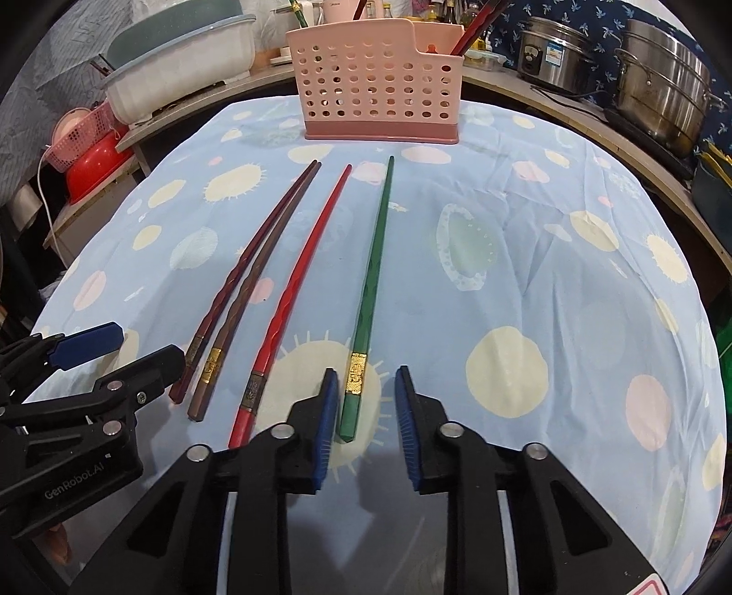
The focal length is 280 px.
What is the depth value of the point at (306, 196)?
Maybe 21.4 cm.

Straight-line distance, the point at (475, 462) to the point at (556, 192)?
It comes to 25.5 cm.

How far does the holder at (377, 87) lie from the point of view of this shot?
Depth: 22.8 cm.

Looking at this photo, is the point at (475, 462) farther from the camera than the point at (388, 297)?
nope

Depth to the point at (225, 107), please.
It's 43.9 cm away.

